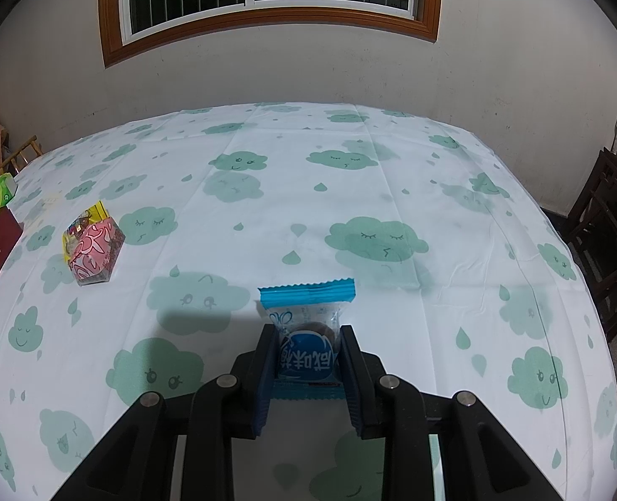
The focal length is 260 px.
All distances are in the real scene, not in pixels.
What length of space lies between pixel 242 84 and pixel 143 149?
0.837 meters

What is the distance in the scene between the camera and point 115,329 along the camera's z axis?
0.123 meters

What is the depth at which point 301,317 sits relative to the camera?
111 mm

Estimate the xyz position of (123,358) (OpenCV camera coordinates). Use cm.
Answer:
(-10.6, 6.0, 11.1)

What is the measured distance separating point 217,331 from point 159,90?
51.17 inches

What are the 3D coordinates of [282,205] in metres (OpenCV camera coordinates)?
(-0.020, -0.035, 0.203)

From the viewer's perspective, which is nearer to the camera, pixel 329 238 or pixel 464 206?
pixel 329 238

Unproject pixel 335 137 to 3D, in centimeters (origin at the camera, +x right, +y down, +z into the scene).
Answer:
(3.5, -14.5, 30.6)

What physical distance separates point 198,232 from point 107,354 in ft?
0.357

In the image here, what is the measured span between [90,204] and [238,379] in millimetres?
285

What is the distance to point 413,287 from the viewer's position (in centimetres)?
15.1

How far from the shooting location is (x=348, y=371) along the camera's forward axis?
0.085 meters

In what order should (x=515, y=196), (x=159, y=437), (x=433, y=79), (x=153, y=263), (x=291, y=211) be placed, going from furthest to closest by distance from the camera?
(x=433, y=79) → (x=515, y=196) → (x=291, y=211) → (x=153, y=263) → (x=159, y=437)

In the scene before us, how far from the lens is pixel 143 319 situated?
130mm

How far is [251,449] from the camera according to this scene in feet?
0.287

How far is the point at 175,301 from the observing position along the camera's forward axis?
140 millimetres

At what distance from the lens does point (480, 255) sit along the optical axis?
17.3 cm

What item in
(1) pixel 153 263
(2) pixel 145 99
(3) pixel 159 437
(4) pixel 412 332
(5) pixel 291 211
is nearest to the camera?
(3) pixel 159 437

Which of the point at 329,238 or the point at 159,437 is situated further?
the point at 329,238

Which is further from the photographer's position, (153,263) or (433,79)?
(433,79)

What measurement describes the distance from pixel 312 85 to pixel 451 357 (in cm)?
109.9

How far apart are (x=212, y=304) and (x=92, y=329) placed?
0.298ft

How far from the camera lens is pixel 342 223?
19.0cm
